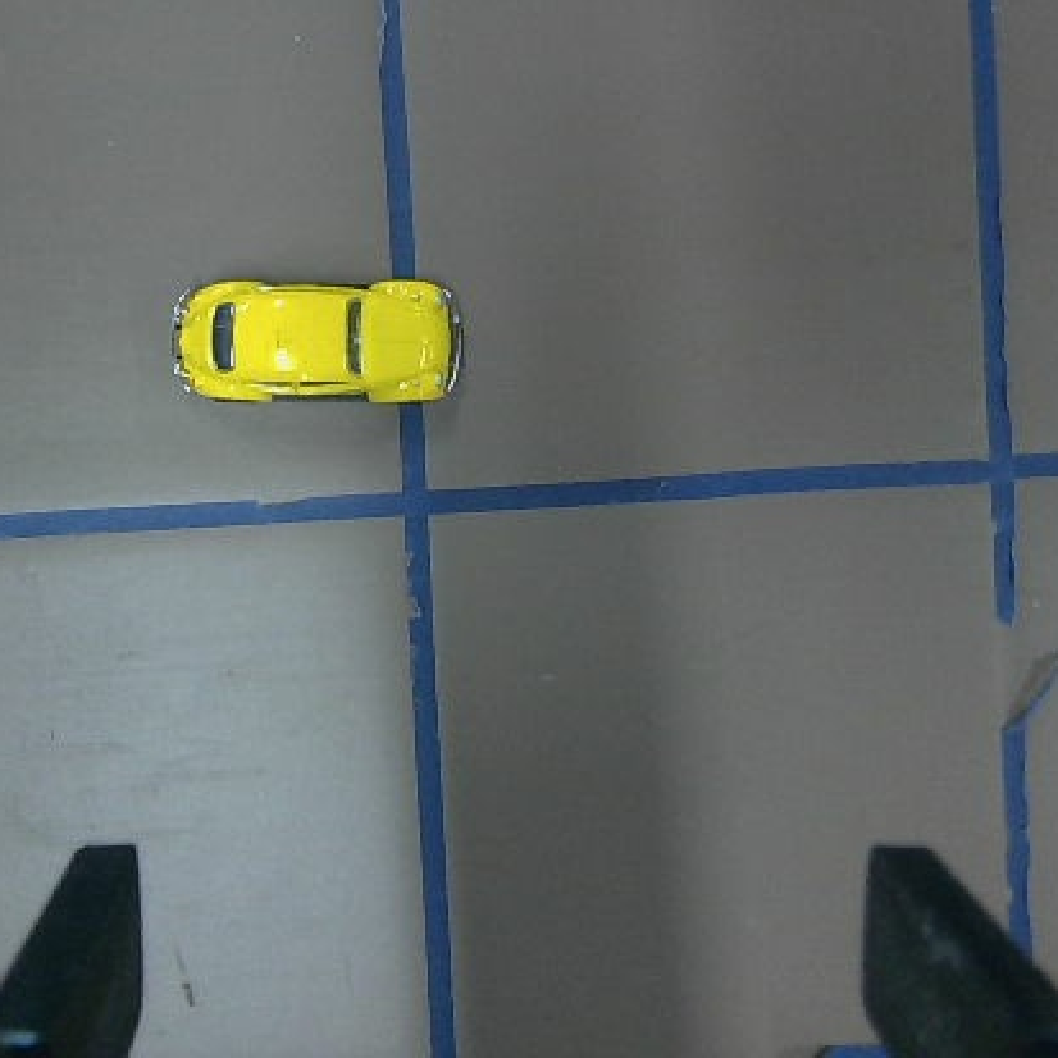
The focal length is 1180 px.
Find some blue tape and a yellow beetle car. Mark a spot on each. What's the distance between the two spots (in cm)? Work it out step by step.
Blue tape: at (398, 137), depth ≈ 47.9 cm
Yellow beetle car: at (318, 341), depth ≈ 44.8 cm
Offset across the image ≈ 9.0 cm
Depth offset = 47.9 - 44.8 = 3.1 cm
Distance = sqrt(offset across the image^2 + depth offset^2) = sqrt(9.0^2 + 3.1^2) = 9.5 cm
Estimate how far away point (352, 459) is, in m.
0.481
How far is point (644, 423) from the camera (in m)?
0.482
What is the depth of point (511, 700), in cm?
48.3
